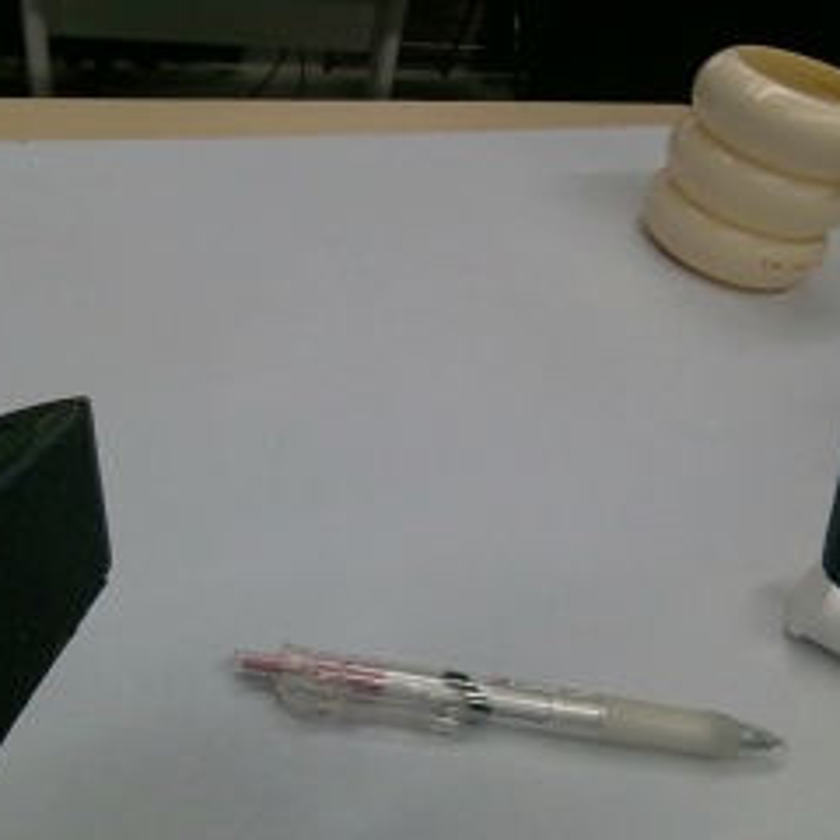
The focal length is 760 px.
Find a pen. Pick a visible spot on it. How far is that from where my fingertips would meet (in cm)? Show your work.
Where the fingertips would meet: pixel (484, 433), depth ≈ 11.2 cm
Pen: pixel (327, 684), depth ≈ 19.1 cm
Forward = object depth - fingertip depth = 19.1 - 11.2 = 7.9 cm
Right of the fingertips ≈ -3.2 cm
Down from the fingertips ≈ 6.4 cm
Total distance = √(forward² + right² + down²) = √(7.9² + (-3.2)² + 6.4²) = 10.7 cm
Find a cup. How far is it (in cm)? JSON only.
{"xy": [785, 138], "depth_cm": 35.4}
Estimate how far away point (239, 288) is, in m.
0.319
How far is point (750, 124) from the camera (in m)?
0.361
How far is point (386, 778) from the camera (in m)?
0.184
